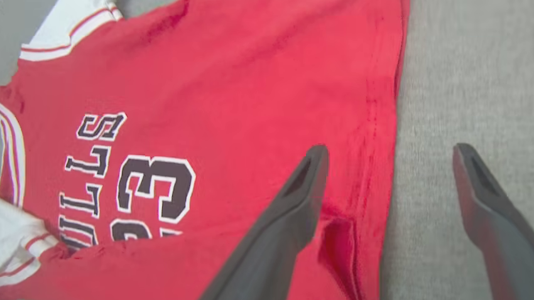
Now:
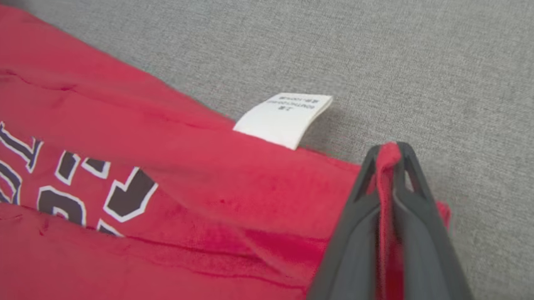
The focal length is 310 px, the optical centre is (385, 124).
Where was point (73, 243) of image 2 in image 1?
[157, 241]
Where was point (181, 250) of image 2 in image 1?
[233, 214]
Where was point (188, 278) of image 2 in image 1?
[245, 229]
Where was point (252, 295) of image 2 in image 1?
hidden
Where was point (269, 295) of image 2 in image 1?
hidden
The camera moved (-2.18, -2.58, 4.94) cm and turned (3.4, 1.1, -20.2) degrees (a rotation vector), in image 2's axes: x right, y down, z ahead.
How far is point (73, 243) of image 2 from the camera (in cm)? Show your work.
Match in image 1: (157, 241)
Lens distortion: too large to triangulate
Depth ≈ 14.1 cm
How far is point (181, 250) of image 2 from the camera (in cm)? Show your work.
Match in image 1: (233, 214)
Lens distortion: small
Corrected for the turn = (233, 214) rotated by (-3.4, -1.1, 20.2) degrees = (198, 174)
Disparity in y = 174 - 250 = -76 px
Pixels from centre = 174 - 124 = 50 px
Depth = (focal length * move down - pixels from centre * move ahead) / disparity = (310 * (-2.58) - 50 * 4.94) / (-76) = (-799.8 - 247) / (-76) = -1046.8 / (-76) = 13.8 cm
